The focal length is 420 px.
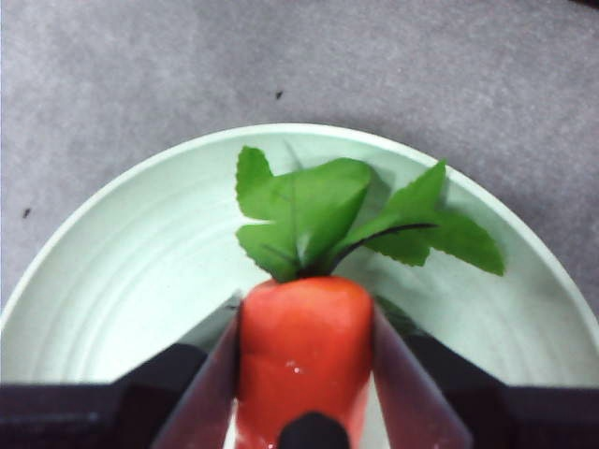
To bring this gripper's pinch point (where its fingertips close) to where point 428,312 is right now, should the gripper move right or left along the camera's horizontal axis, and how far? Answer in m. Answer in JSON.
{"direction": "right", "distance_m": 0.042}

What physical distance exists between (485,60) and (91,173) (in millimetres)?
167

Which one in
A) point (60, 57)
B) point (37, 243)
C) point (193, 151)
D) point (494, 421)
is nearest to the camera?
point (494, 421)

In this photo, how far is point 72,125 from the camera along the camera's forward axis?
0.189 metres

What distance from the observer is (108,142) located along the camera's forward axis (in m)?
0.184

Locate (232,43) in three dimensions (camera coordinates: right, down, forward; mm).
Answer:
(-32, -78, 184)

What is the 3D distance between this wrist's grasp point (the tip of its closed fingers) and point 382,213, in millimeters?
38

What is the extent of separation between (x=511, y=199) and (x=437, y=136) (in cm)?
3.5

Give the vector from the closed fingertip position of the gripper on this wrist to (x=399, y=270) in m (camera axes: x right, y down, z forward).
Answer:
(0.033, -0.009, 0.016)

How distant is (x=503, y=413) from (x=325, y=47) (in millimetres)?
154

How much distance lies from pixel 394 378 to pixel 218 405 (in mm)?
43

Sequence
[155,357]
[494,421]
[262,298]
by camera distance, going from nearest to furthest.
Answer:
1. [494,421]
2. [155,357]
3. [262,298]

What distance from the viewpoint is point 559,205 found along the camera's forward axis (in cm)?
14.6

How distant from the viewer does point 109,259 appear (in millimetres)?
157

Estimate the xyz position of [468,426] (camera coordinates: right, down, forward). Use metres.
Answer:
(0.027, 0.034, 0.071)

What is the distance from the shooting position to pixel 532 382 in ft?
0.436

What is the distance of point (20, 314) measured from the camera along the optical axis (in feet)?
0.484

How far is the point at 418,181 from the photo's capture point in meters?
0.130

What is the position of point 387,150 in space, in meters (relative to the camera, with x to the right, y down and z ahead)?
(0.025, -0.023, 0.132)

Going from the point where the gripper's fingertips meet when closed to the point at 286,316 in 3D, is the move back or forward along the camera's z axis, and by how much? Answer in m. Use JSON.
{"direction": "back", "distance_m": 0.023}

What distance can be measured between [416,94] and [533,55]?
0.045 metres

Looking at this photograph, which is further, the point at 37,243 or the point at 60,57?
the point at 60,57

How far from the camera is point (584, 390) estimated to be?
0.059m

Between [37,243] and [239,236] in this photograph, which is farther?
[37,243]

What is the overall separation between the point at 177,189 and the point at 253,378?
0.245ft

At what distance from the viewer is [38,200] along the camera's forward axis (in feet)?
0.601

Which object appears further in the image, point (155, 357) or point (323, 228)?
point (323, 228)
